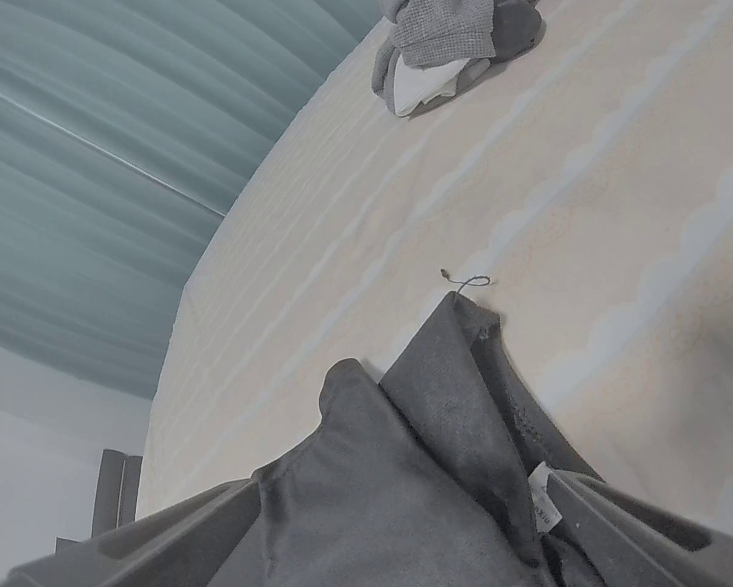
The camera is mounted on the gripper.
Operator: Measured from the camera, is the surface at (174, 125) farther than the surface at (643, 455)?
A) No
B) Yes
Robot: B
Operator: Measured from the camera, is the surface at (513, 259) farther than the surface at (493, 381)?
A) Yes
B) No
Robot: A
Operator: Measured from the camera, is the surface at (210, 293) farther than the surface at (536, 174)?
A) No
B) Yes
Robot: B
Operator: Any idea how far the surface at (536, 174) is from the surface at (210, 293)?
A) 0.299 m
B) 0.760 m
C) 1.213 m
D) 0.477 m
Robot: B
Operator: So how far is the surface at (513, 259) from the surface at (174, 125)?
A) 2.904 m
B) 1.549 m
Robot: B
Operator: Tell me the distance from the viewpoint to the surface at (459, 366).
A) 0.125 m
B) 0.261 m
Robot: A
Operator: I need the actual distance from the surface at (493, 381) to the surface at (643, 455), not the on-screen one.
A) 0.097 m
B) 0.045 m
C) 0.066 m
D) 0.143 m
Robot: C
